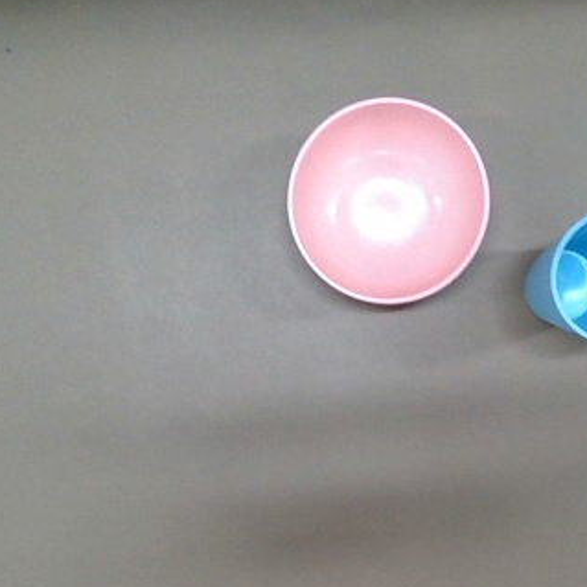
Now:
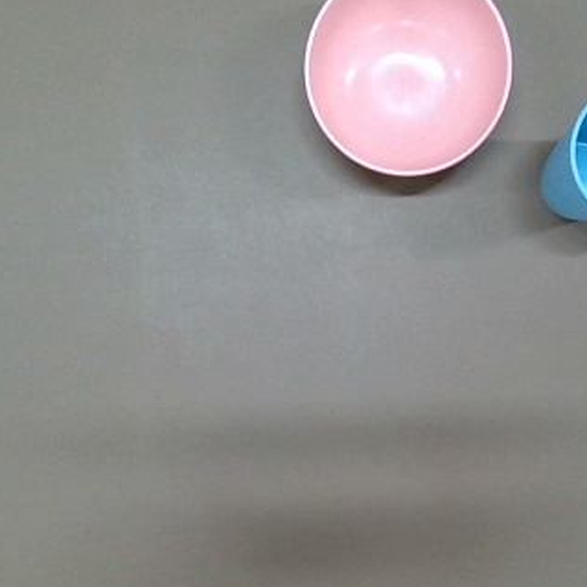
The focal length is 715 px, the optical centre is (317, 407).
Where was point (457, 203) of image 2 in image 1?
[444, 315]
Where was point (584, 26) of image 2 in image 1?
[556, 139]
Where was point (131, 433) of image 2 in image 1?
[139, 557]
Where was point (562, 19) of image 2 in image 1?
[534, 134]
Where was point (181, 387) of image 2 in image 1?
[185, 509]
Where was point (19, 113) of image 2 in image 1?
[11, 255]
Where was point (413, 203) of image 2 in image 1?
[400, 320]
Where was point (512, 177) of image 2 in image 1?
[496, 287]
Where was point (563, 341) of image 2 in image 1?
[557, 441]
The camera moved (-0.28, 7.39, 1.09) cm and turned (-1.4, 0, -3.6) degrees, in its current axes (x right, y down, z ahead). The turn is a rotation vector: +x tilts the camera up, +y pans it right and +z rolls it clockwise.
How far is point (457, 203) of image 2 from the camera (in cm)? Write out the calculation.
Match in image 1: (444, 315)
Lens distortion: small
Corrected for the turn = (444, 315) rotated by (1.4, 0, 3.6) degrees = (451, 305)
Shift in y = 305 - 203 = 102 px
Pixels from centre = 305 - 407 = -102 px
Depth = (focal length * move down - pixels from centre * move ahead) / shift = (715 * 7.39 - (-102) * 1.09) / 102 = (5283.85 - (-111.18)) / 102 = 5395.03 / 102 = 52.9 cm
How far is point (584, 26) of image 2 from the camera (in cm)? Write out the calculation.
Match in image 1: (556, 139)
Lens distortion: small
Corrected for the turn = (556, 139) rotated by (1.4, 0, 3.6) degrees = (575, 135)
Shift in y = 135 - 26 = 109 px
Pixels from centre = 135 - 407 = -272 px
Depth = (focal length * move down - pixels from centre * move ahead) / shift = (715 * 7.39 - (-272) * 1.09) / 109 = (5283.85 - (-296.48)) / 109 = 5580.33 / 109 = 51.2 cm
